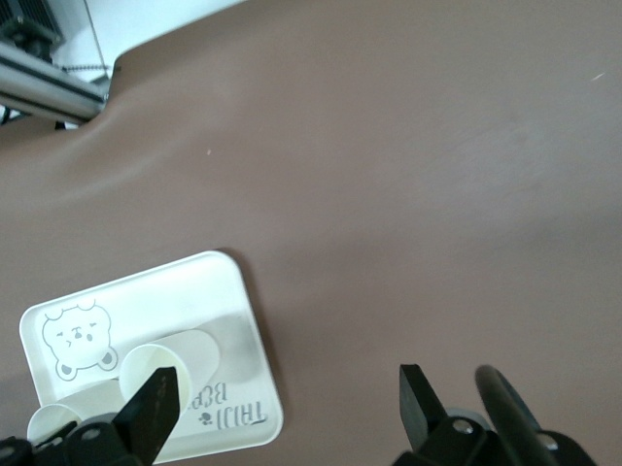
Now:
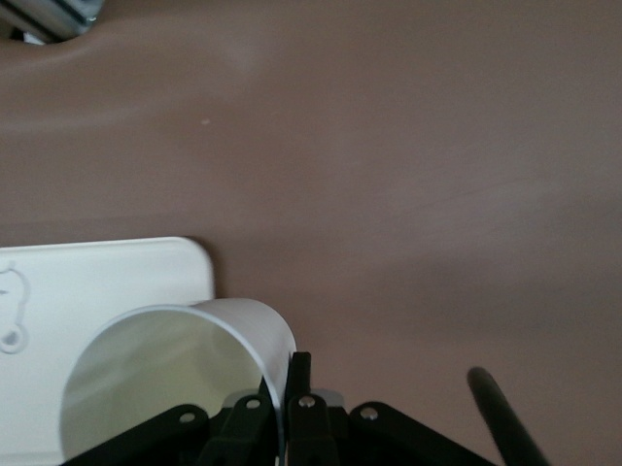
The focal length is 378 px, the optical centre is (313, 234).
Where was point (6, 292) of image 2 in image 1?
[96, 324]
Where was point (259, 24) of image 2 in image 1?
[231, 60]
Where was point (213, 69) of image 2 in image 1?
[204, 107]
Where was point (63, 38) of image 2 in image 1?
[89, 118]
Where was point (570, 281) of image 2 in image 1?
[562, 209]
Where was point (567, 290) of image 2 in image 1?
[561, 219]
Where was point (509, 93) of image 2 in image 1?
[461, 52]
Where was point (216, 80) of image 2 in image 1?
[209, 115]
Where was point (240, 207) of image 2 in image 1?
[252, 214]
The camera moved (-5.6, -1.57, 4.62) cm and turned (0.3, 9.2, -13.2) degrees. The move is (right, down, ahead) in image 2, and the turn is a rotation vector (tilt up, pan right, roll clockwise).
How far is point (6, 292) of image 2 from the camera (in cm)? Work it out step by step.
Match in image 1: (96, 324)
Lens distortion: small
With the camera's turn undone = (96, 324) rotated by (-0.3, -9.2, 13.2) degrees = (-11, 271)
Shift in y = 271 - 292 = -21 px
Pixels from centre = 271 - 234 = 37 px
Depth = (focal length * move down - pixels from centre * move ahead) / shift = (378 * (-1.57) - 37 * 4.62) / (-21) = (-593.46 - 170.94) / (-21) = -764.4 / (-21) = 36.4 cm
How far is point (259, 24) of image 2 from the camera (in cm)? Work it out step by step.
Match in image 1: (231, 60)
Lens distortion: small
With the camera's turn undone = (231, 60) rotated by (-0.3, -9.2, 13.2) degrees = (210, 34)
Shift in x = 210 - 259 = -49 px
Pixels from centre = 210 - 313 = -103 px
Depth = (focal length * move right - pixels from centre * move ahead) / shift = (378 * (-5.6) - (-103) * 4.62) / (-49) = (-2116.8 - (-475.86)) / (-49) = -1640.94 / (-49) = 33.5 cm
